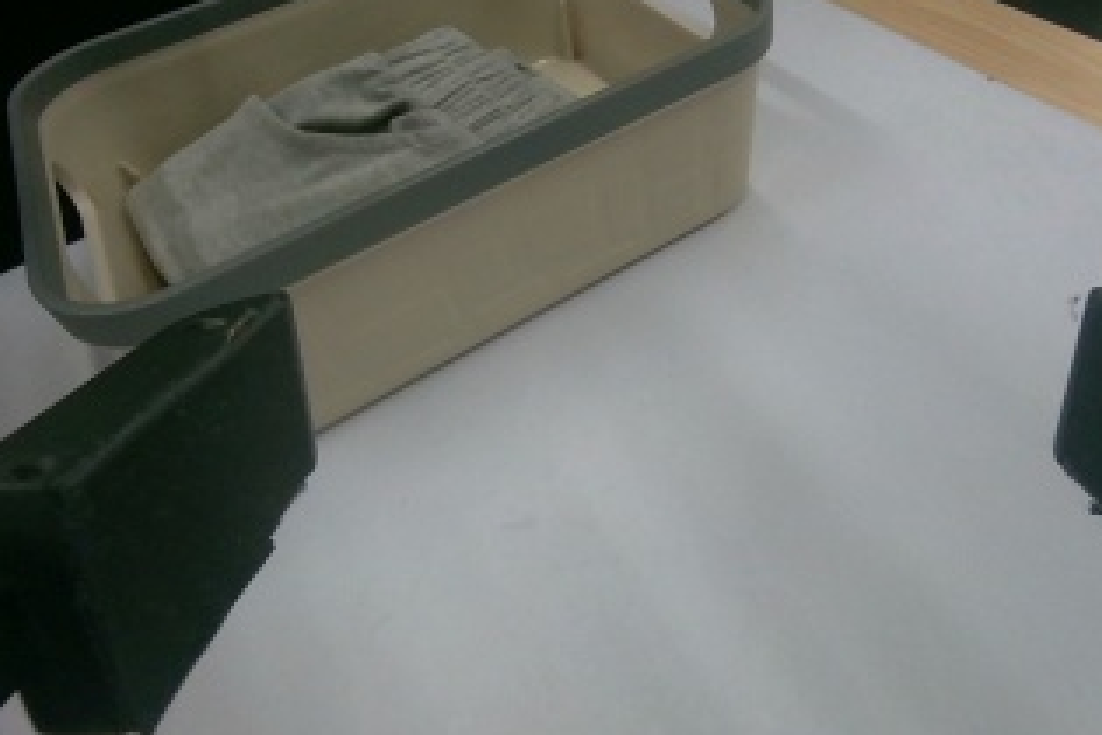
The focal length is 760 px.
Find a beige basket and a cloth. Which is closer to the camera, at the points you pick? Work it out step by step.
Beige basket: pixel (421, 271), depth ≈ 25.7 cm
Cloth: pixel (323, 145), depth ≈ 32.2 cm
Compare the depths: 25.7 < 32.2
Answer: beige basket
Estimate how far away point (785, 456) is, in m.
0.26
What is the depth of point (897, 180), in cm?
34.7
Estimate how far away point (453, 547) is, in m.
0.25
